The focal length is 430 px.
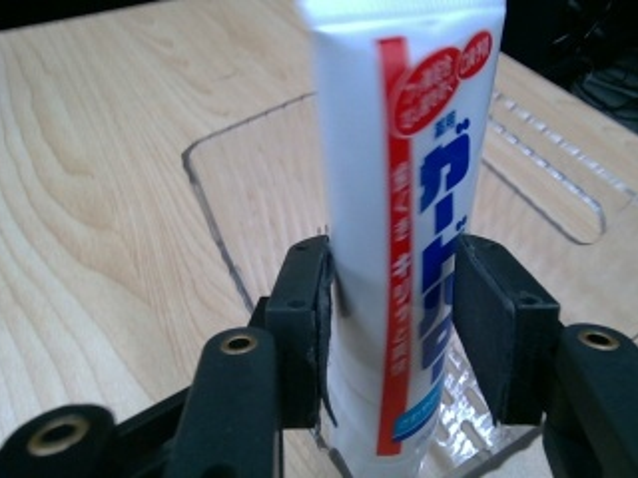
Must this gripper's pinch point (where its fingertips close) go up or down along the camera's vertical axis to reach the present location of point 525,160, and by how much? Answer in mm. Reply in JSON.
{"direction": "up", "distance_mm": 60}

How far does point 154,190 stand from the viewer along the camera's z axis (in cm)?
26.9

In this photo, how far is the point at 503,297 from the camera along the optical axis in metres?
0.069

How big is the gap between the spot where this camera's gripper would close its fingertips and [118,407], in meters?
0.142

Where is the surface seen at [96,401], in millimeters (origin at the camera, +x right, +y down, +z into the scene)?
(-92, 68, 188)

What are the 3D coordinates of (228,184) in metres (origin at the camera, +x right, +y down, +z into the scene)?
(-0.028, -0.017, 0.139)

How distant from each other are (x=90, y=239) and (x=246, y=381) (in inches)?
8.57

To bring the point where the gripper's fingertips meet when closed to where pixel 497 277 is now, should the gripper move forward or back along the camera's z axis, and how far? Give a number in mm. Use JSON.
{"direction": "back", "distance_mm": 36}

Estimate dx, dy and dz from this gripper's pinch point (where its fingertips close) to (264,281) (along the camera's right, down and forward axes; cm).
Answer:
(-4.5, 1.5, 10.6)

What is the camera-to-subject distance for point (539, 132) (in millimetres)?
301

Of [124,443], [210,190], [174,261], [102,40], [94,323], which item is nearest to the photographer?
[124,443]

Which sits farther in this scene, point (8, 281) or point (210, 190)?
point (8, 281)

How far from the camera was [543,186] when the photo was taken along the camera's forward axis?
0.264 meters

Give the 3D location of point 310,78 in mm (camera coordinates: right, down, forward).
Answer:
(-6, -128, 346)

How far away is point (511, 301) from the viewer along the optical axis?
67 mm

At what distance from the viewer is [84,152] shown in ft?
0.956

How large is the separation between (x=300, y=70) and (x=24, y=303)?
0.250 metres

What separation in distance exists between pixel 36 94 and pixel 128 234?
0.166 m

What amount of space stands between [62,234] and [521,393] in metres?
0.249

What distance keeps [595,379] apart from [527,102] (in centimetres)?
32.4

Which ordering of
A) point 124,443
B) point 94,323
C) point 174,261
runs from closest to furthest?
point 124,443 → point 94,323 → point 174,261

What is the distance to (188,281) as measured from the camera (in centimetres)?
22.6

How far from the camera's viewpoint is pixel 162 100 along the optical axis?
32.7 centimetres

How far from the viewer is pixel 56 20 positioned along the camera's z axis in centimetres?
41.6

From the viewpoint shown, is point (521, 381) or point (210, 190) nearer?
point (521, 381)

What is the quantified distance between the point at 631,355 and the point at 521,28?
5.101 ft

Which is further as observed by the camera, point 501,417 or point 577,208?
point 577,208
